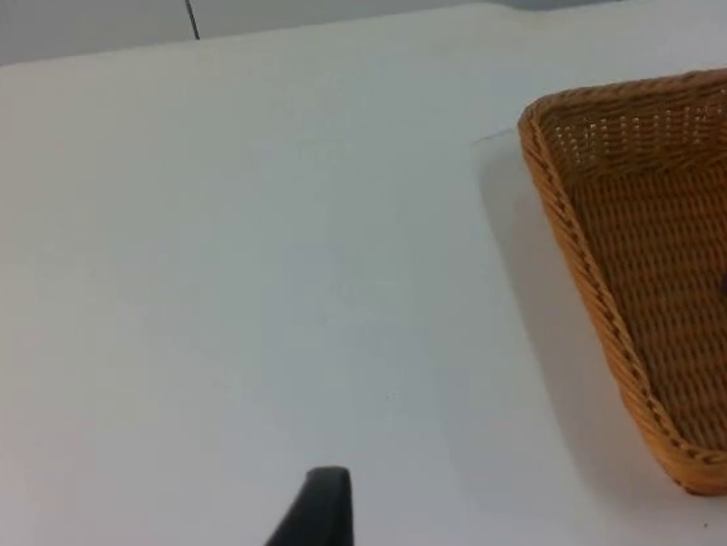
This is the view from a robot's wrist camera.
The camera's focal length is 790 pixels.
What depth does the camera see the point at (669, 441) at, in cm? about 38.9 centimeters
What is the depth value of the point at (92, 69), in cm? about 77.2 centimeters
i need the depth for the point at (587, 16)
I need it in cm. about 75.6 centimeters
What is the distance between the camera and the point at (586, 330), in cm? about 50.2 centimeters
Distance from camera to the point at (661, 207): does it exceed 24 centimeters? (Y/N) Y
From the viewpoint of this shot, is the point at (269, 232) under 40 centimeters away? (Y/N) N
